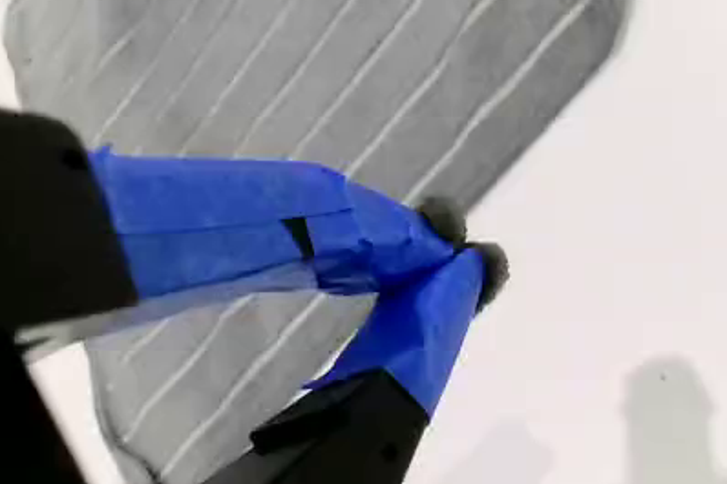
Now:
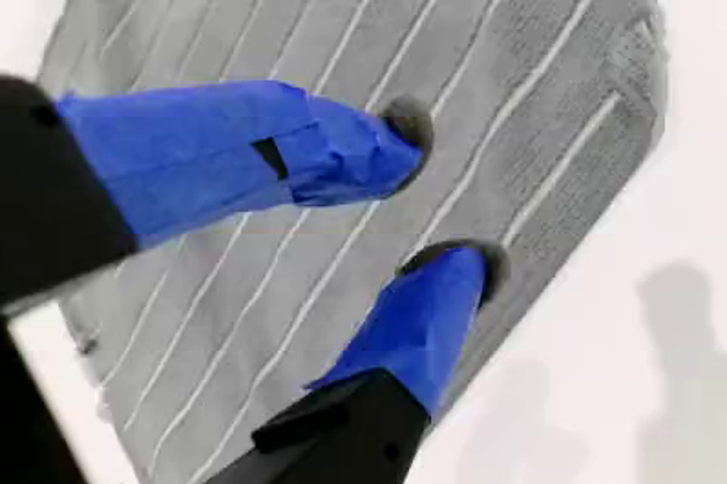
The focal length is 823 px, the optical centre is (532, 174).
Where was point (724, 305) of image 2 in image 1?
[661, 218]
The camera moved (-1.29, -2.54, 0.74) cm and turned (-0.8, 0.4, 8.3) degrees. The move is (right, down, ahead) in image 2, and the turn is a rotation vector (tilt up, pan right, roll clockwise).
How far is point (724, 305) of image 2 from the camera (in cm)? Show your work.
Same point in image 1: (661, 218)
Lens distortion: small
Corrected for the turn = (661, 218) rotated by (0.8, -0.4, -8.3) degrees = (659, 188)
Disparity in y = 188 − 305 = -117 px
Pixels from centre = 188 − 174 = 14 px
Depth = (focal length × move down − pixels from centre × move ahead) ÷ disparity = (823 × (-2.54) − 14 × 0.74) ÷ (-117) = (-2090.42 − 10.36) ÷ (-117) = -2100.78 ÷ (-117) = 18.0 cm
